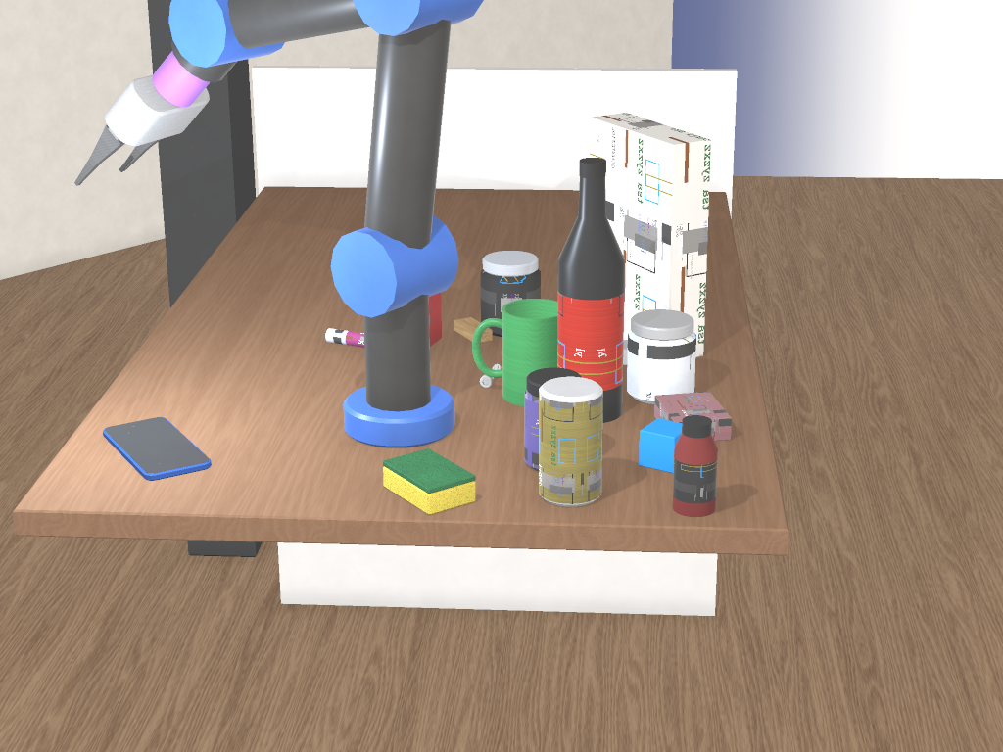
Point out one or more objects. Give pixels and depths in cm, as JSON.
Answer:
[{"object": "bottle", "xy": [694, 468], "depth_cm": 180.2}, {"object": "mug", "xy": [521, 344], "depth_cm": 208.6}]

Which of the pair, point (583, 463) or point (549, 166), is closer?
point (583, 463)

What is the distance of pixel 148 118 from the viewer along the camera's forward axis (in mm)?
2130

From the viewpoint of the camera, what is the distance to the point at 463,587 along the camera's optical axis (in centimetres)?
334.1

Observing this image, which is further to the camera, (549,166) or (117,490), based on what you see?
(549,166)

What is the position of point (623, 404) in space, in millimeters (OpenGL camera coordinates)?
(144, -34, -2116)

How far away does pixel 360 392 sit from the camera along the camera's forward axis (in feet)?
6.76

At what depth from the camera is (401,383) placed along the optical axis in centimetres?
199.3

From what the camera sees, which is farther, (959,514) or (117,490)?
(959,514)

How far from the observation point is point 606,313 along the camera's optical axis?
201.6 centimetres

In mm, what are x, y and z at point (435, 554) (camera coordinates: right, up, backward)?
(-123, -332, -3321)

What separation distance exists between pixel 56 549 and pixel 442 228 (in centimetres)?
189.3

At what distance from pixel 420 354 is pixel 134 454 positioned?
33.3 centimetres

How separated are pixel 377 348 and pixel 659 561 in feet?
4.68

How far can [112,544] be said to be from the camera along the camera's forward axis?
3.62 meters

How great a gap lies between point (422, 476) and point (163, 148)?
1620 millimetres

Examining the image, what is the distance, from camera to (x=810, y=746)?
290.6 cm

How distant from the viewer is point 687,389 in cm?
211.4
